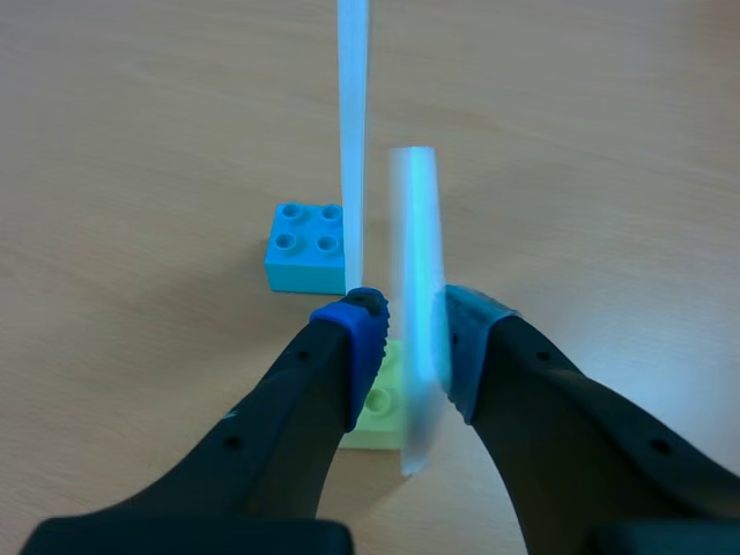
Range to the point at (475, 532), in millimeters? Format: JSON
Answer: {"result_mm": 140}
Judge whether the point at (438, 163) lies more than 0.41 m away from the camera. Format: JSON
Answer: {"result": false}
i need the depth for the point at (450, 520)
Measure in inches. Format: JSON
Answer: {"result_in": 5.6}
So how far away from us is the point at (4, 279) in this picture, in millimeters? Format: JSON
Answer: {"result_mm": 184}
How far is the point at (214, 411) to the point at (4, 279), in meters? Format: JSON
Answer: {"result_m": 0.110}
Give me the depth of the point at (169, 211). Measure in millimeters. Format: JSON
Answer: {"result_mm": 208}
